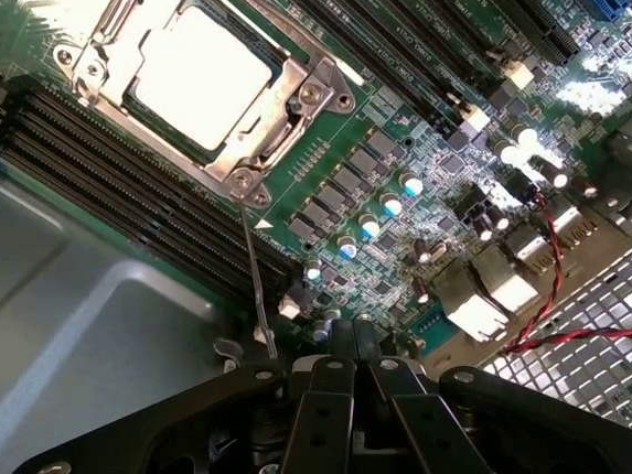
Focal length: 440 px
### I'm wondering whether the cpu @ (201, 74) is less wide than 0.06 m.
yes

### Between the thin metal lever @ (255, 277) and the cpu @ (201, 74), which is nearer the lens?
the cpu

### How far do you reckon the cpu @ (201, 74) is from the thin metal lever @ (255, 277)? A rough figure will do.
0.09 m

